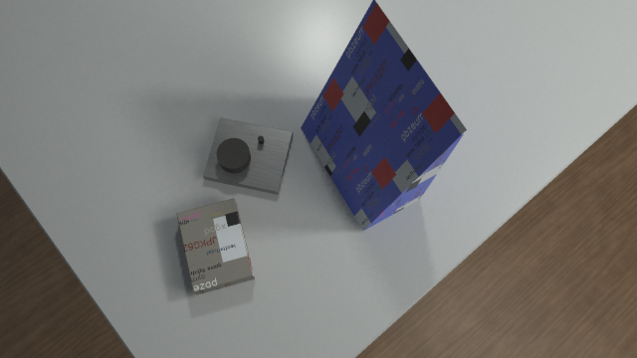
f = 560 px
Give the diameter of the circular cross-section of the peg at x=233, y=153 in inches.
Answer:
1.2 inches.
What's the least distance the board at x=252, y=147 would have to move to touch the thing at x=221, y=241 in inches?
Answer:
0.7 inches.
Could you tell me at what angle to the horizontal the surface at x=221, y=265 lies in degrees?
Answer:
0°.
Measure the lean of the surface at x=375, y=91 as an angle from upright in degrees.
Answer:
21°.
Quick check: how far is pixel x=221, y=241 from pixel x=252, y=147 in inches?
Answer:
3.9 inches.
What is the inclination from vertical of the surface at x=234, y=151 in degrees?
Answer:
90°.
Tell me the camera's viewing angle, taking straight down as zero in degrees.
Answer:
19°.
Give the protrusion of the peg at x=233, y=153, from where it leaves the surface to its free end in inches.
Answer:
0.5 inches.
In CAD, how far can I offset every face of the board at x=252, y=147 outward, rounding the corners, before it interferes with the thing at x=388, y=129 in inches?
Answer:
0.4 inches.
